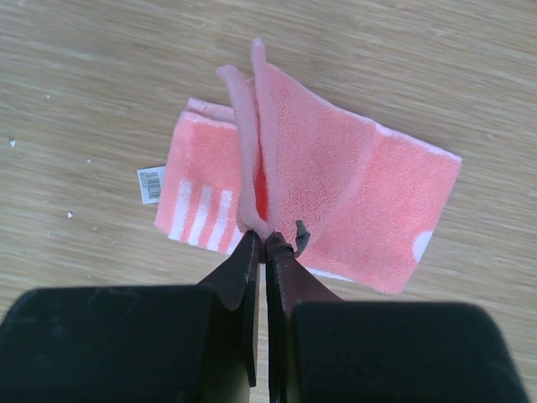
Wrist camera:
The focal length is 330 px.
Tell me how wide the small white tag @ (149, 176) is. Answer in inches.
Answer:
0.8 in.
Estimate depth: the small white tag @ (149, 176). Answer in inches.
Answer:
11.3 in.
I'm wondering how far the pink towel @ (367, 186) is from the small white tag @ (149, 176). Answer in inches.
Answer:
7.5 in.
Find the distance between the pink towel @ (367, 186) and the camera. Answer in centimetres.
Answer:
28.1 cm.
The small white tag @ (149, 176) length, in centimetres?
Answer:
3.0 cm.
